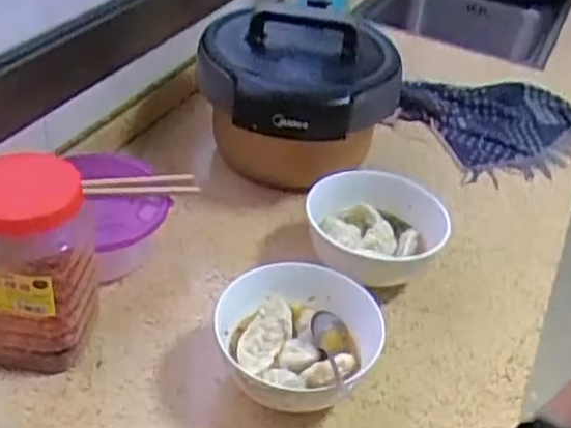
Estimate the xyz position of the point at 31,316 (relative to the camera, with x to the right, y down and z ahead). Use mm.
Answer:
(-227, 92, 653)

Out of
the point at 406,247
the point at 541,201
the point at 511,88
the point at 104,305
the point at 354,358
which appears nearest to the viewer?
the point at 354,358

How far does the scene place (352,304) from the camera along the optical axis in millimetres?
728

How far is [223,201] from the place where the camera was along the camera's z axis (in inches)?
37.76

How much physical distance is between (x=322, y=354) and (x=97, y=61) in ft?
1.66

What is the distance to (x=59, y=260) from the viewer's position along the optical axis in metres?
0.65

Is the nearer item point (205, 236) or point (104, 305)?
point (104, 305)

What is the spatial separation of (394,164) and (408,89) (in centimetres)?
12.1

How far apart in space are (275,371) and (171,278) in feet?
0.68

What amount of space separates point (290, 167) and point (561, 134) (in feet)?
1.66

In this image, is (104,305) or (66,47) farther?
(66,47)

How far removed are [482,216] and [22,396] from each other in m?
0.62

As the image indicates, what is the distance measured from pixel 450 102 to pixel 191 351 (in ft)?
2.19

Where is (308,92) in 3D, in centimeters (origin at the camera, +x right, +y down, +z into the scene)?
(2.7, -14.2, 84.5)

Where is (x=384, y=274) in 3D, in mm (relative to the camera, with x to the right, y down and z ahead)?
(110, 66, 799)

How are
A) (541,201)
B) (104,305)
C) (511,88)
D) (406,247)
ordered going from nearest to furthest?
(104,305), (406,247), (541,201), (511,88)

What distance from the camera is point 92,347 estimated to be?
72.4 cm

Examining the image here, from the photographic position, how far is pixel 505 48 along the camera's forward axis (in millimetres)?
1617

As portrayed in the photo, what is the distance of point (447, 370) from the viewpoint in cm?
74.1

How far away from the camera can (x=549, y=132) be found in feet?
3.88

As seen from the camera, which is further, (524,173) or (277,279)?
(524,173)

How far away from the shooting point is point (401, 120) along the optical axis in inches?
45.17

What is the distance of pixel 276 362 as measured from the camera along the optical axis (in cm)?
68.5
